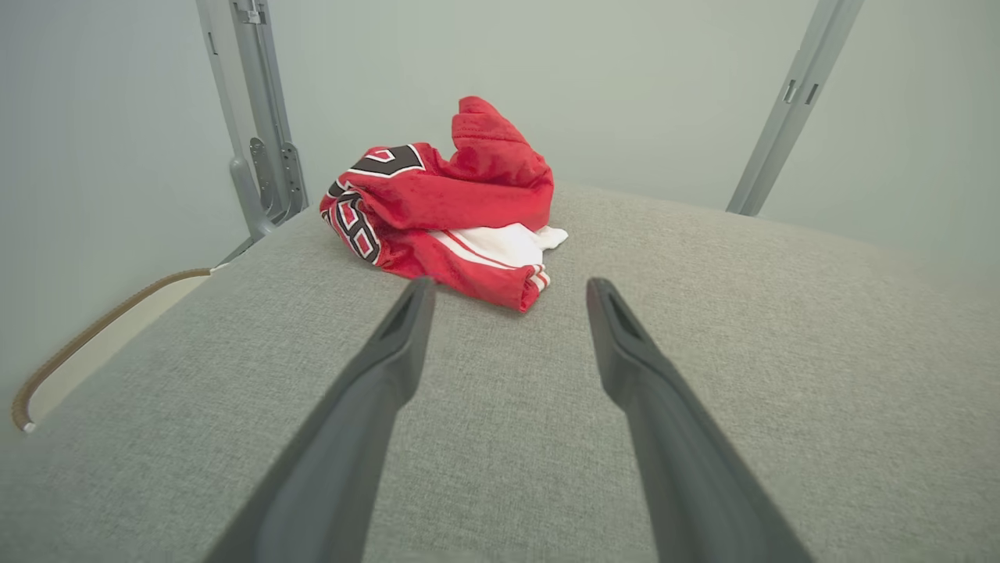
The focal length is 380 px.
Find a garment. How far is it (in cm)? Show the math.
Location: (439, 217)
Opposite edges: (391, 147), (539, 294)
Span in pixels = sqrt((539 - 391)^2 + (294 - 147)^2) = 209 px
Real span ≈ 15.1 cm
Distance = focal length * real span / span in pixels = 380 * 15.1 / 209 = 27.5 cm
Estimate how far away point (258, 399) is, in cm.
19.4
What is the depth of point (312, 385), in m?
0.202
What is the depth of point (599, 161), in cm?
75.6
